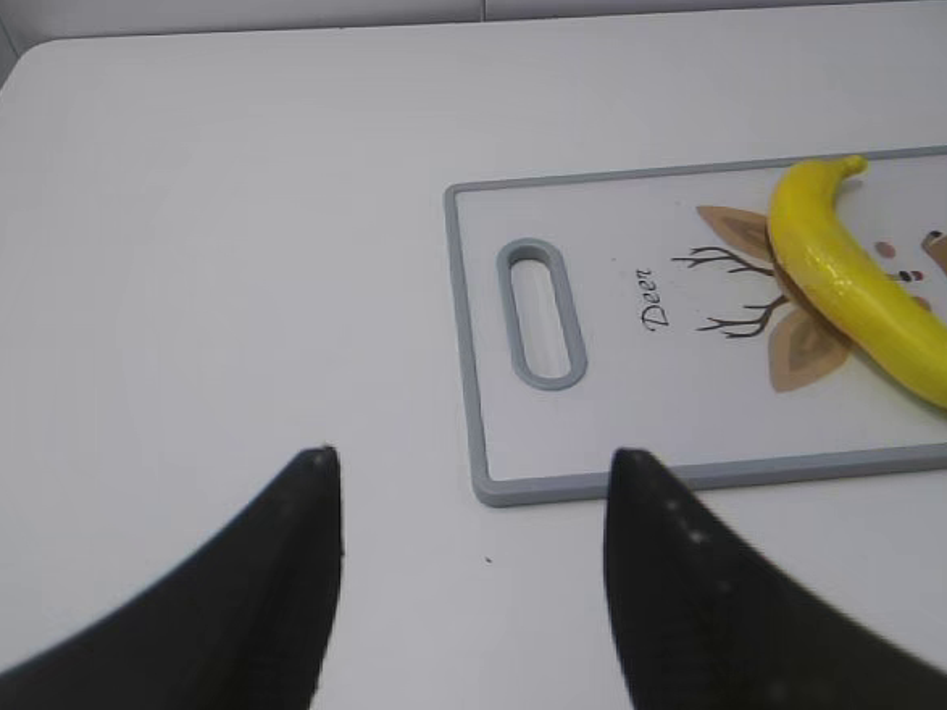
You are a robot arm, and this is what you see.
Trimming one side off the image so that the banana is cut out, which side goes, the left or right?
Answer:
right
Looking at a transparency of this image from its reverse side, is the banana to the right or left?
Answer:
left
